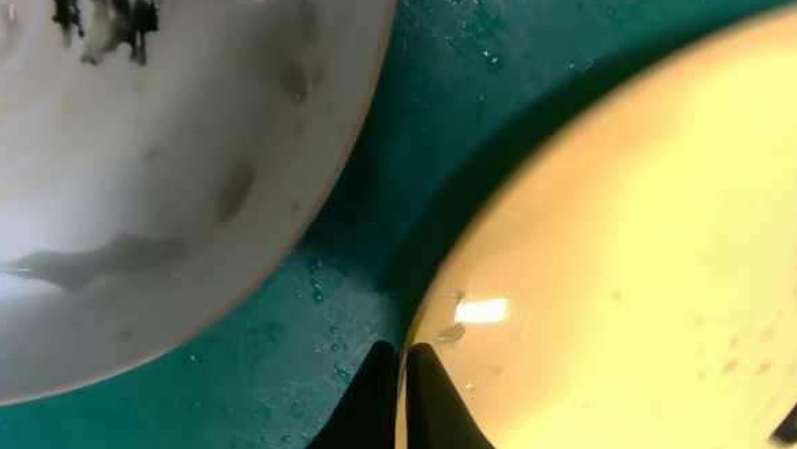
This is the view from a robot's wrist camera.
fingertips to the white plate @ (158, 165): 65 mm
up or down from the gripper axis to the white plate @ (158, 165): up
